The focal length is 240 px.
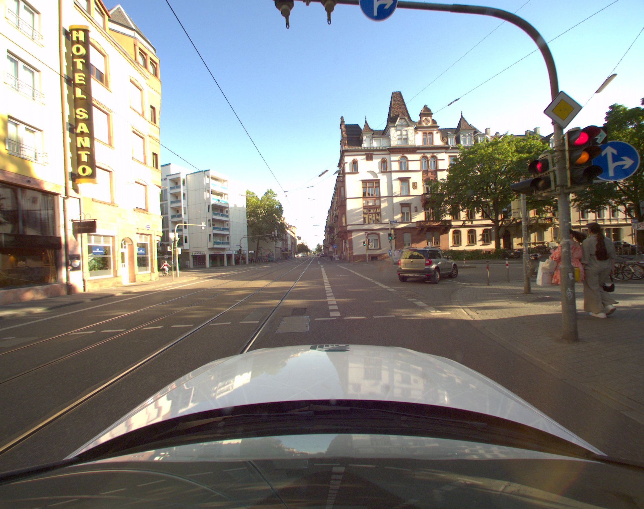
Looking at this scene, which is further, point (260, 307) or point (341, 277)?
point (341, 277)

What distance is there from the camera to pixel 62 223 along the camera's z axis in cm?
1187

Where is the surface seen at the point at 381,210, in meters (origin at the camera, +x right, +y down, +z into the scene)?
(8.42, -6.46, 36.82)

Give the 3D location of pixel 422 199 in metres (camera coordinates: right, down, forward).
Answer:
(14.50, -7.98, 36.23)

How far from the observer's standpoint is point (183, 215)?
4639 cm

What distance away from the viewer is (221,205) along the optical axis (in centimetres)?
4815

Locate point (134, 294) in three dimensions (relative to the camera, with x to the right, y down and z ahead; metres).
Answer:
(-9.51, 2.04, 11.91)

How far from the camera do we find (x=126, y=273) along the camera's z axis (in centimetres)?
1637

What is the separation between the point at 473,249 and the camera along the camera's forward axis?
110 ft

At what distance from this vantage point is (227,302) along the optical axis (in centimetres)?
835

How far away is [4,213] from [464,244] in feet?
145

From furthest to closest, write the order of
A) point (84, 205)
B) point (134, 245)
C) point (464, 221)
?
point (464, 221) > point (134, 245) > point (84, 205)

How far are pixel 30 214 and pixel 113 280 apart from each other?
5.17 metres

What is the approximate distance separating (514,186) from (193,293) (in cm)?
1208

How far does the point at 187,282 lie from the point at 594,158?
1975 cm

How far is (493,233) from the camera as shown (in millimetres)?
37452

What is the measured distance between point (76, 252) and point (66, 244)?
2.27ft

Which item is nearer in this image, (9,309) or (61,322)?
(61,322)

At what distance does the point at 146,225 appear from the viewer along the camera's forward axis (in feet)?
58.7

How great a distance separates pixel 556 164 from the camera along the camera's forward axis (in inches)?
149

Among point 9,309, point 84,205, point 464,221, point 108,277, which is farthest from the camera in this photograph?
point 464,221

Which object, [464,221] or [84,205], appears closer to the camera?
[84,205]

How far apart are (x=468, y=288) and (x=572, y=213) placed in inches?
1754
